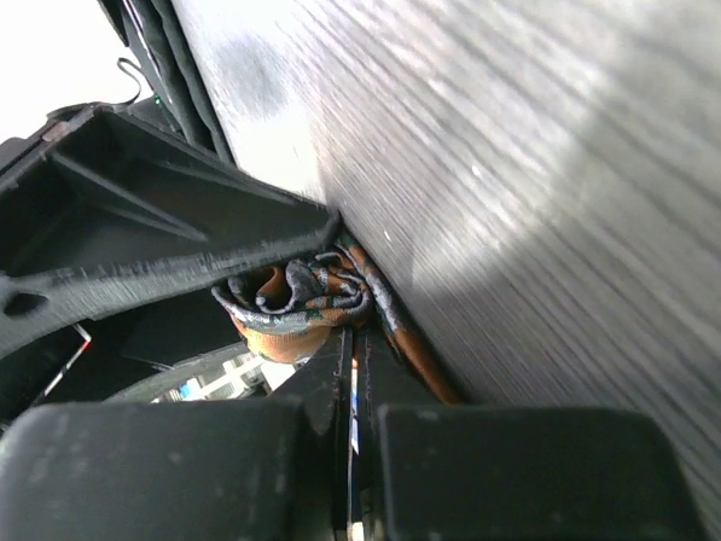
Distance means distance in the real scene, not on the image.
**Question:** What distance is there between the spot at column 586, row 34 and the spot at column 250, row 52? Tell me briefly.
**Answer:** About 4.8 in, straight-line.

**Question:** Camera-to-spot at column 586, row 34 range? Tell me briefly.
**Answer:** 1.6 in or so.

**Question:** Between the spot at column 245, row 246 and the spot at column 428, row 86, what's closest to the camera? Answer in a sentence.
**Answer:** I'd say the spot at column 428, row 86.

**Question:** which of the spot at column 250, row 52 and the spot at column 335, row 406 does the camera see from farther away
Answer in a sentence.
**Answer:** It's the spot at column 250, row 52.

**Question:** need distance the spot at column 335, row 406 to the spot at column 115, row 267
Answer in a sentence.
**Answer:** They're about 3.1 in apart.

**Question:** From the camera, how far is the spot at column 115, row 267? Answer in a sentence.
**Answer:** It's roughly 5.0 in from the lens.

